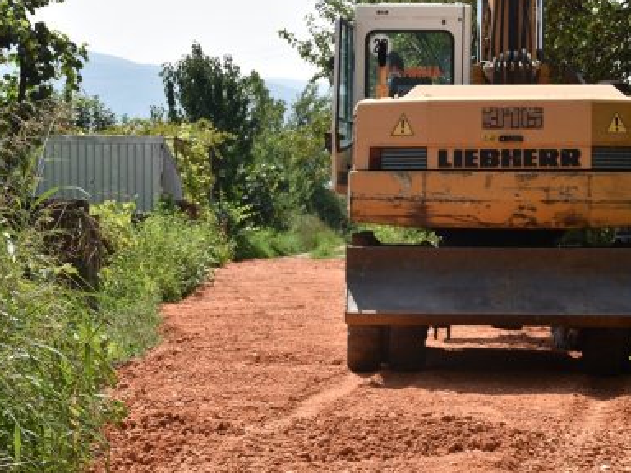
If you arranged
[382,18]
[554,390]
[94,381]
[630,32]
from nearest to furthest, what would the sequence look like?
[94,381]
[554,390]
[382,18]
[630,32]

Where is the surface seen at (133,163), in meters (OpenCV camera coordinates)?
(-3.80, -1.53, 32.78)

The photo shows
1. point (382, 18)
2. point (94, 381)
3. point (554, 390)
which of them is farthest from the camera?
point (382, 18)

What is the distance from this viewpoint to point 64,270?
30.8ft

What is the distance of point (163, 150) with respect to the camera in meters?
33.2

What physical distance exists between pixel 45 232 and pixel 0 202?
37 centimetres

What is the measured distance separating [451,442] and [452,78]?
6959mm

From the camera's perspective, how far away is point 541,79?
49.2 feet

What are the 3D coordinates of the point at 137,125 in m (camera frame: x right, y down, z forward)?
(-5.01, -3.12, 44.01)

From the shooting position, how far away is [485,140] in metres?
12.5

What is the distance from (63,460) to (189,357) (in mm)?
6459

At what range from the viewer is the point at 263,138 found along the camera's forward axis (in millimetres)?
60379

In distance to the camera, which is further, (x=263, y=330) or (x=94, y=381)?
(x=263, y=330)

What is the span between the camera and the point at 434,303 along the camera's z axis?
12.1m

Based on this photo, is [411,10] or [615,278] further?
[411,10]

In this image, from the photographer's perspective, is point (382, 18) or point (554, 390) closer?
point (554, 390)

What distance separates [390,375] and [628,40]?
25.5 feet

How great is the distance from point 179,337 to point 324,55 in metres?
30.4

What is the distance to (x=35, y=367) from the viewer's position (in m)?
7.67

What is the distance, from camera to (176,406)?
411 inches

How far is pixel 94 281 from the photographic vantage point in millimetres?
14336

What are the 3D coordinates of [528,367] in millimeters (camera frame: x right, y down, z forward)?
(1814, 1114, 13208)

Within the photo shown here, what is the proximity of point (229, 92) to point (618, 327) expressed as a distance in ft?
138
